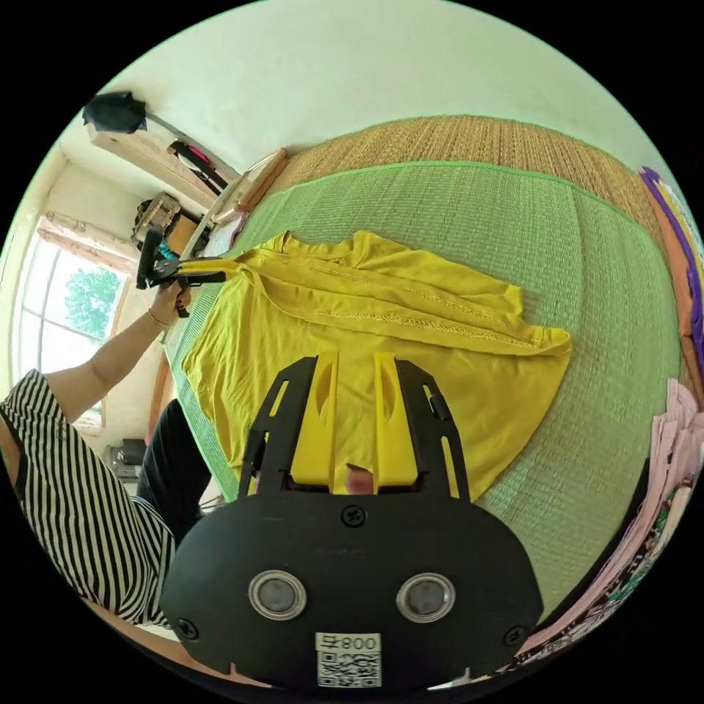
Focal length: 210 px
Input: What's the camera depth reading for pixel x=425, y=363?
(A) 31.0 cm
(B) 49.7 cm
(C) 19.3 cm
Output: (C)
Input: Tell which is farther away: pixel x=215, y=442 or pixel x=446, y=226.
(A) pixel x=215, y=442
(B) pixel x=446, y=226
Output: (A)
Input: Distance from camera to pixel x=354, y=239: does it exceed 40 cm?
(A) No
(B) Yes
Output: (A)
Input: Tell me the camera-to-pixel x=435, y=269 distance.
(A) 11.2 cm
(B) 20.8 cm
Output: (B)
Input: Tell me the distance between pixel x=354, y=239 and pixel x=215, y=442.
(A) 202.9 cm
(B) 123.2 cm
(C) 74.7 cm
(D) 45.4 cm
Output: (D)
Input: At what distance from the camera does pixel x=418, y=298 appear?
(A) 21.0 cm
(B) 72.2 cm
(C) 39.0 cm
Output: (A)
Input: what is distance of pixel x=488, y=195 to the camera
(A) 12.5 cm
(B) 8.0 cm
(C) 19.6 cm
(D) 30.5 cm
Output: (C)
